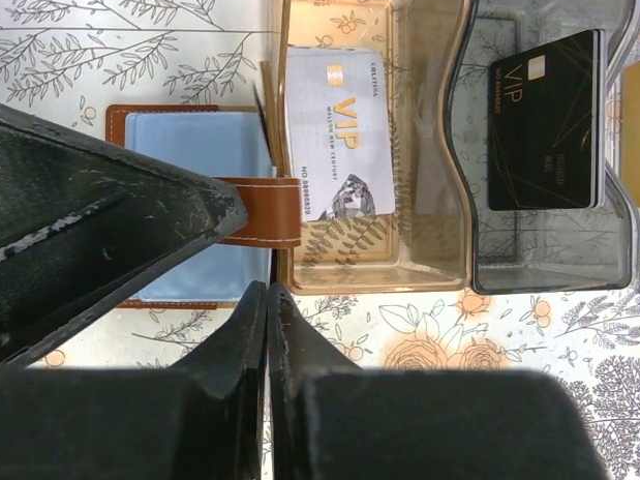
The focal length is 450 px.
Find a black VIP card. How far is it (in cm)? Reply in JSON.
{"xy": [547, 81], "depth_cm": 22.1}
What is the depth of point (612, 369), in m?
0.278
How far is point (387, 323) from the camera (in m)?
0.254
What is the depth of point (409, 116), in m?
0.248
